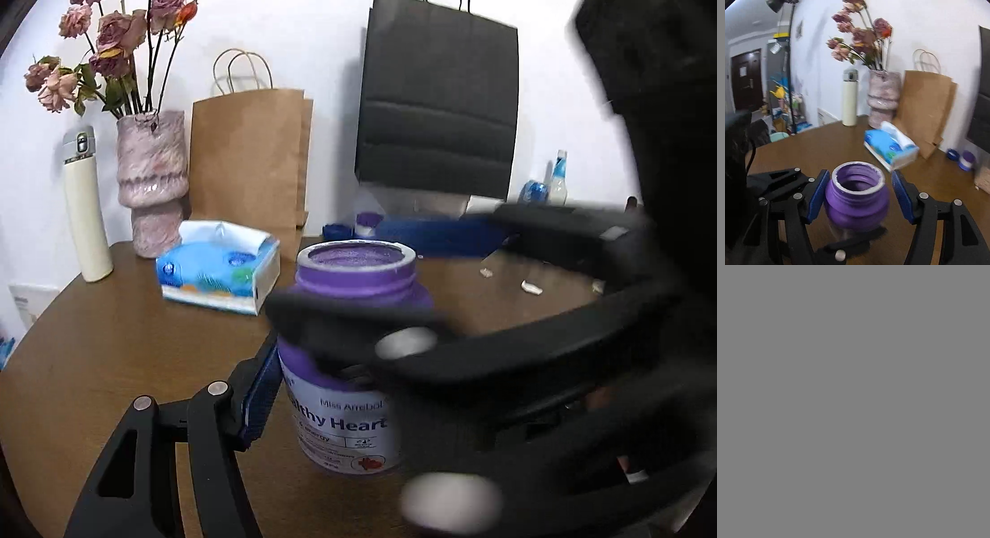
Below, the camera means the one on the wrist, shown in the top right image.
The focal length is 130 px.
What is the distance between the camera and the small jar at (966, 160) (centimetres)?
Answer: 28.4cm
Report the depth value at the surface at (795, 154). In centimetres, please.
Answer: 34.5cm
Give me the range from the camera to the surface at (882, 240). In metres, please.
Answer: 0.148m
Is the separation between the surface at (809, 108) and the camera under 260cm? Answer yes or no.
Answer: Yes
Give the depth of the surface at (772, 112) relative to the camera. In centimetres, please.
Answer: 213.4cm
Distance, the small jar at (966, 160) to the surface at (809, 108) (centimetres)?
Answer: 158.5cm
